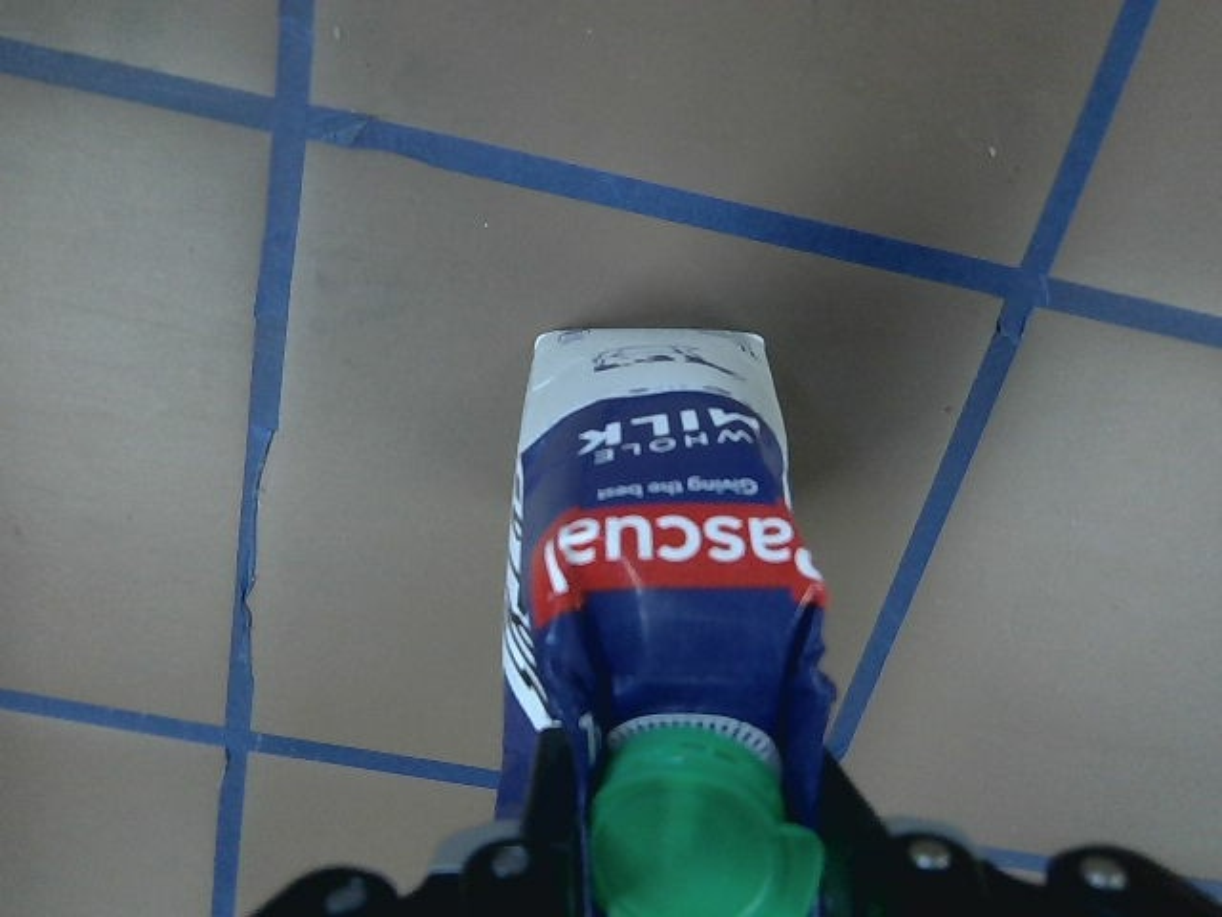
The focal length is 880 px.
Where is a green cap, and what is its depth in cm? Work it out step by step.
Location: (694, 835)
Endpoints: (592, 821), (785, 821)
Span in pixels = 785 - 592 = 193 px
Physical span ≈ 2.8 cm
Distance from the camera = focal length × physical span / span in pixels = 880 × 2.8 / 193 = 12.8 cm
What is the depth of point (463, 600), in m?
0.33
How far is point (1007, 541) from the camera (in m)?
0.32
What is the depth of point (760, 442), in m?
0.18
